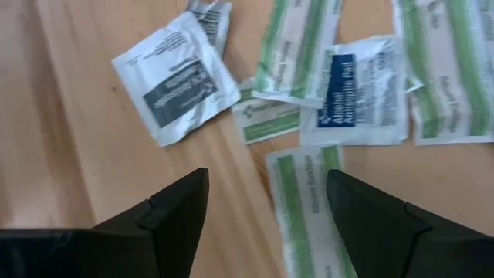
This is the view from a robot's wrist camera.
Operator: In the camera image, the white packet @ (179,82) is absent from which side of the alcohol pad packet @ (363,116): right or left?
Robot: Right
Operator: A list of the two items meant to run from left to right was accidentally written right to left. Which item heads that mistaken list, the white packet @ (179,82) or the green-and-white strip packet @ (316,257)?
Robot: The green-and-white strip packet
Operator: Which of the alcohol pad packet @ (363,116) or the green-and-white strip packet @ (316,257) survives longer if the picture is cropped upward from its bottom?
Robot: The alcohol pad packet
